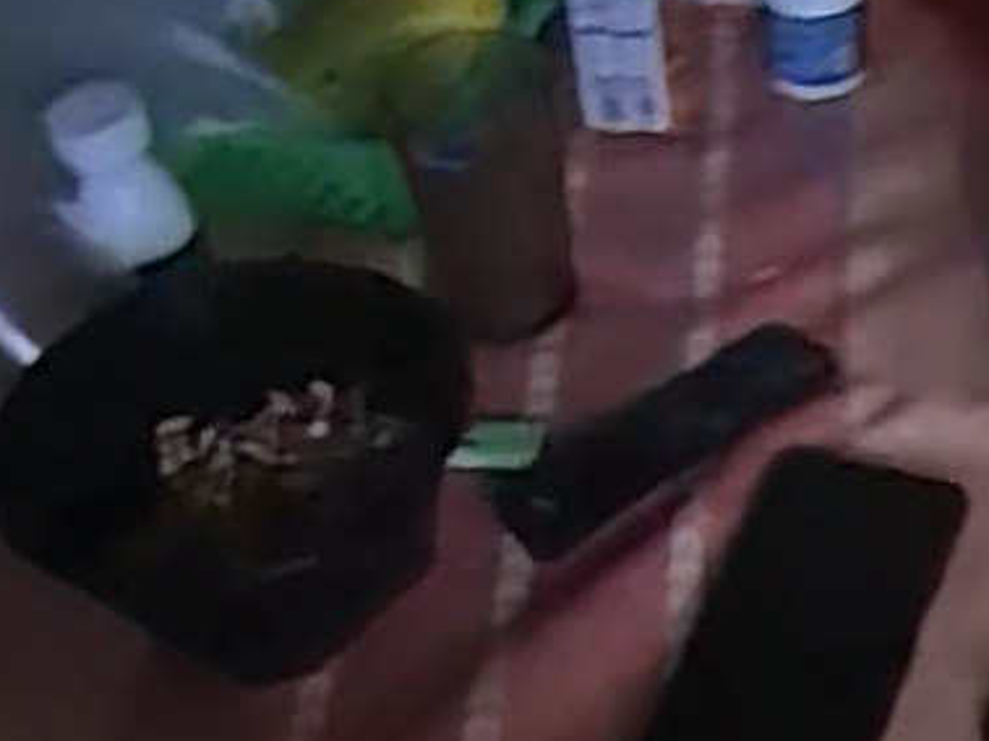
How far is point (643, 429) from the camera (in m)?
0.72
